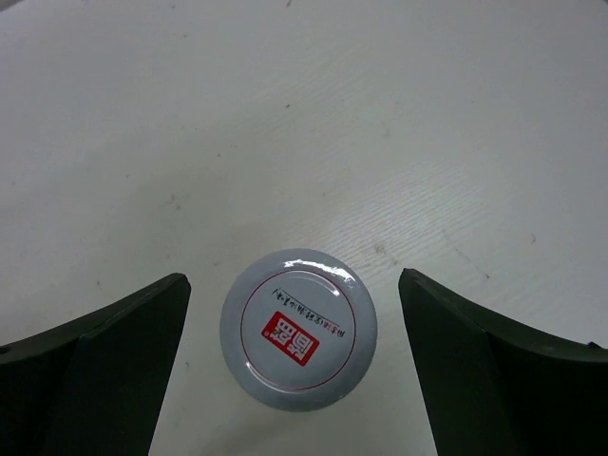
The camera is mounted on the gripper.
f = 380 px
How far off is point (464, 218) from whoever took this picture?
roughly 240 mm
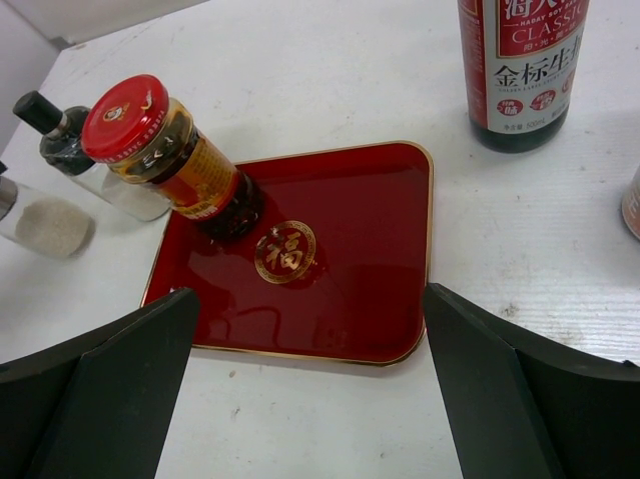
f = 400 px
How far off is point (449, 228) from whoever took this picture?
roughly 279 mm
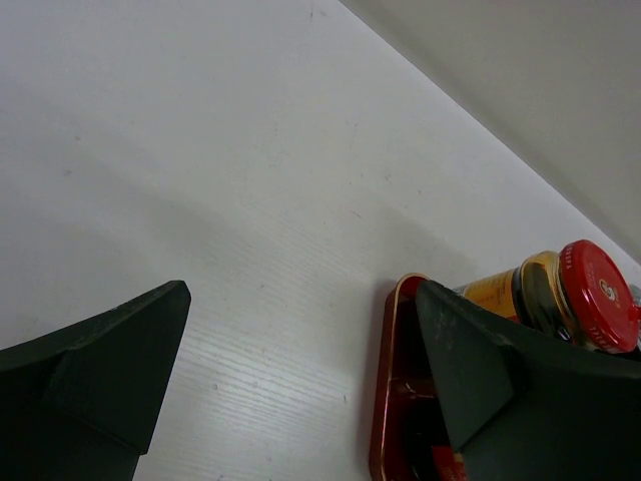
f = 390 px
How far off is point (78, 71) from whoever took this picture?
roughly 240 mm
